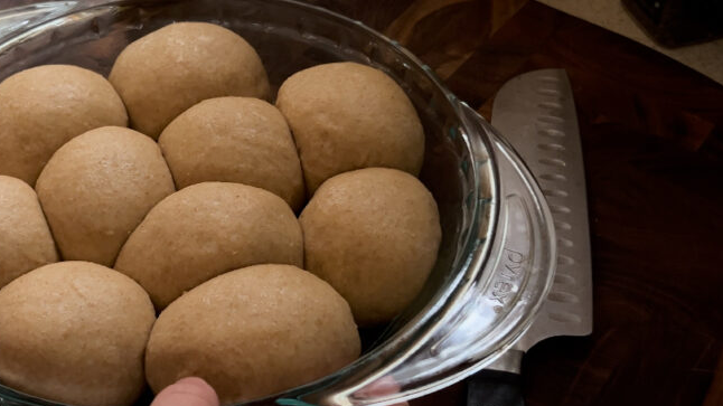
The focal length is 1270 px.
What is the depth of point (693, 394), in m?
0.511
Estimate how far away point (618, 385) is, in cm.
51.6
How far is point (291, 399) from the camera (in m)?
0.456
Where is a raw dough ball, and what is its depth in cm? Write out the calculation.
Location: (253, 332)
Edge pixels: (148, 349), (353, 319)
Size in the image = √((353 - 148)² + (349 - 319)²) = 207 px
Real size ≈ 7.8 cm
Depth = focal length · real size / size in the image = 1270 · 7.8 / 207 = 47.9 cm
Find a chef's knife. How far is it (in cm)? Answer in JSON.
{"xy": [561, 313], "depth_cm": 52.6}
